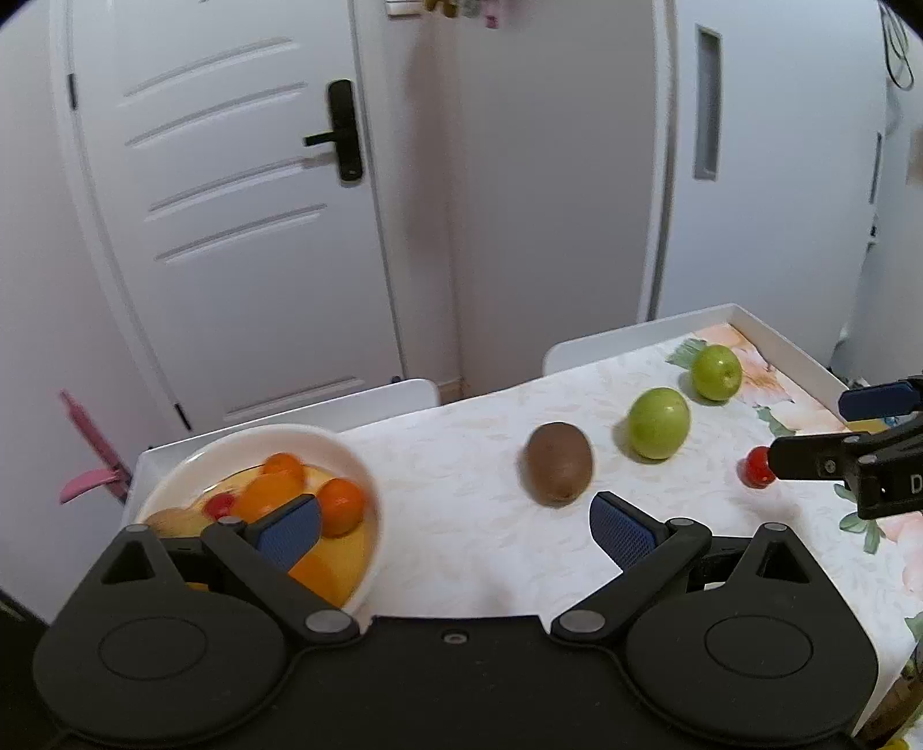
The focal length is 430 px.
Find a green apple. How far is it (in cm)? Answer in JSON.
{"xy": [658, 417], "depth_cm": 29.4}
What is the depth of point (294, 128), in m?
0.860
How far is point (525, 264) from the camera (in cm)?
77.5
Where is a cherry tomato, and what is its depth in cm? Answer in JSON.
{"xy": [757, 472], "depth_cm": 27.3}
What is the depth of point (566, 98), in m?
0.470
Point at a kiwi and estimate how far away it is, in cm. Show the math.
Pixel: (559, 454)
Endpoints: (525, 462), (592, 462)
Size in the image = 592 - 525 = 67 px
True size ≈ 4.7 cm
Depth = focal length · true size / size in the image = 430 · 4.7 / 67 = 30.2 cm
